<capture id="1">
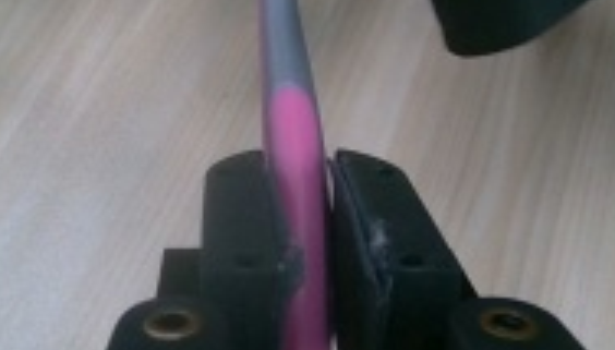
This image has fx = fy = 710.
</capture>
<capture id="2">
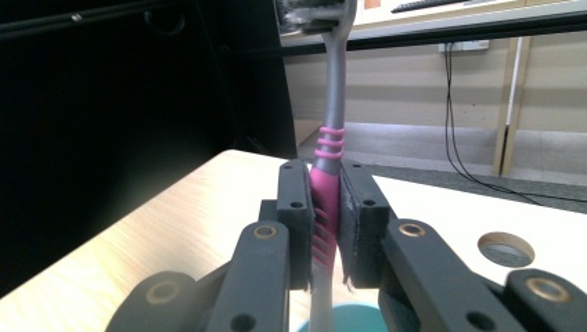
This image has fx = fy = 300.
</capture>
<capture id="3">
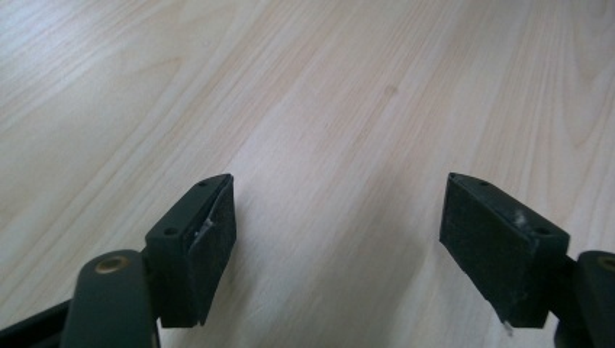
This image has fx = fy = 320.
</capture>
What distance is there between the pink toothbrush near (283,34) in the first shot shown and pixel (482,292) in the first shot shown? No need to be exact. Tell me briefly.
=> Just about 12 centimeters.
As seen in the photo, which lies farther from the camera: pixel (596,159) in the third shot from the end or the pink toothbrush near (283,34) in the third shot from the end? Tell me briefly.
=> That's pixel (596,159) in the third shot from the end.
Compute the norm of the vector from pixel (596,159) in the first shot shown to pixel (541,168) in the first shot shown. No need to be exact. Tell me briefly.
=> Somewhere around 2 centimeters.
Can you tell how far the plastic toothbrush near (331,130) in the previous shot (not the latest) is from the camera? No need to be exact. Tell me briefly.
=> About 9 centimeters.
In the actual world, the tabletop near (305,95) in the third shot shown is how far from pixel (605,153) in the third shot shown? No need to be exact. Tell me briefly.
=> Around 13 centimeters, point to point.
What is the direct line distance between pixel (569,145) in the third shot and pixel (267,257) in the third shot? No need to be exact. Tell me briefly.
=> Approximately 14 centimeters.
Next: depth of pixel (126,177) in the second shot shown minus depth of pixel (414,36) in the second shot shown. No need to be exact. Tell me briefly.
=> 33 centimeters behind.
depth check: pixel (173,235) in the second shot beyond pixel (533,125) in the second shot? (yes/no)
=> No.
